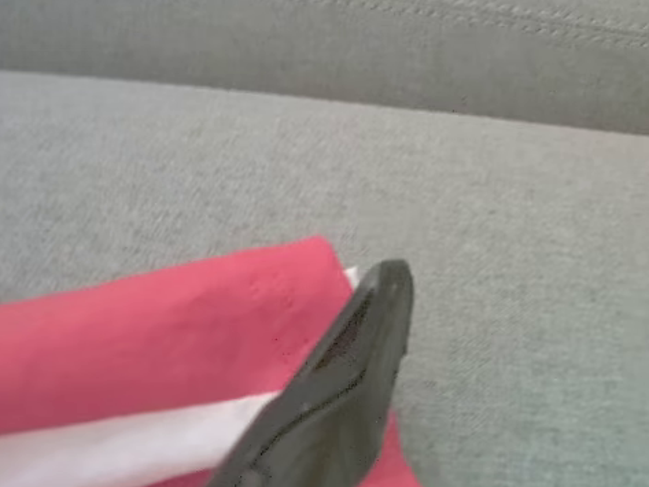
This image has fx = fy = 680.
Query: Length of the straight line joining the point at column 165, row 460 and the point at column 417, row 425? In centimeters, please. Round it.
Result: 5 cm
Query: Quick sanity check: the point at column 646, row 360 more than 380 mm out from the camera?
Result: No
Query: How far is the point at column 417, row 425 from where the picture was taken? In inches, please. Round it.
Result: 6 in
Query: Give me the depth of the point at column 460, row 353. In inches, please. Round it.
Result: 7 in
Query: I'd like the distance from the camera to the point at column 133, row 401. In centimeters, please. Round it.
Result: 14 cm
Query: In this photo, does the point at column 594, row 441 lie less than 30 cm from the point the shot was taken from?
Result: Yes
